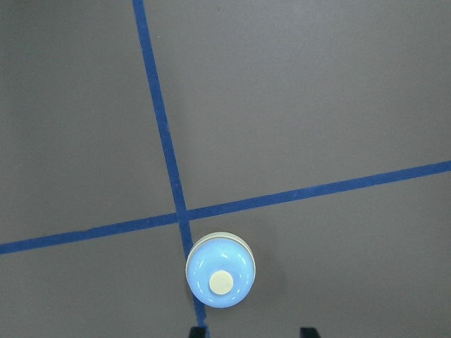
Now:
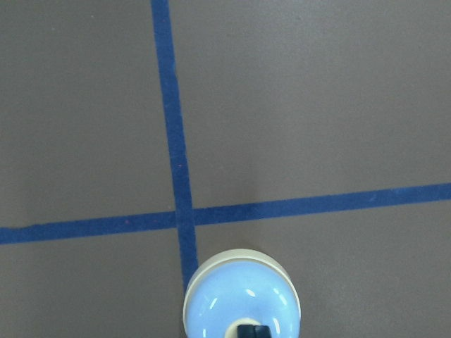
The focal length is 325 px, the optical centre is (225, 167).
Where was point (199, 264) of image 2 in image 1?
[193, 243]
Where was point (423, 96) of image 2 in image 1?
[321, 129]
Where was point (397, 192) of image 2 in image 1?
[310, 189]
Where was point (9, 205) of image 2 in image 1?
[76, 217]
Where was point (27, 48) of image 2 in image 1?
[78, 123]
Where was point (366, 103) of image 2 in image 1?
[286, 137]
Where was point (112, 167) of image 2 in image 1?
[136, 190]
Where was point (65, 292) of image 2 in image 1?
[114, 267]
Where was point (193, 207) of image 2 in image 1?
[186, 209]
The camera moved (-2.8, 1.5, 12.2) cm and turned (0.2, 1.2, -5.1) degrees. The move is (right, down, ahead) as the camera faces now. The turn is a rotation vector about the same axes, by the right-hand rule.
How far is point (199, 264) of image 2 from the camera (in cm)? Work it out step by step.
In image 1: (193, 243)
Lens distortion: small
With the camera's turn undone = (193, 243) rotated by (-0.2, -1.2, 5.1) degrees = (179, 241)
Shift in y = 241 - 264 = -23 px
Pixels from centre = 241 - 167 = 74 px
Depth = (focal length × move down - pixels from centre × move ahead) / shift = (325 × 1.5 - 74 × 12.2) / (-23) = (487.5 - 902.8) / (-23) = -415.3 / (-23) = 18.1 cm
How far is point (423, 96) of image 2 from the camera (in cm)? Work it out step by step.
In image 1: (321, 129)
Lens distortion: small
With the camera's turn undone = (321, 129) rotated by (-0.2, -1.2, 5.1) degrees = (317, 139)
Shift in x = 317 - 423 = -106 px
Pixels from centre = 317 - 225 = 92 px
Depth = (focal length × move right - pixels from centre × move ahead) / shift = (325 × (-2.8) - 92 × 12.2) / (-106) = (-910 - 1122.4) / (-106) = -2032.4 / (-106) = 19.2 cm
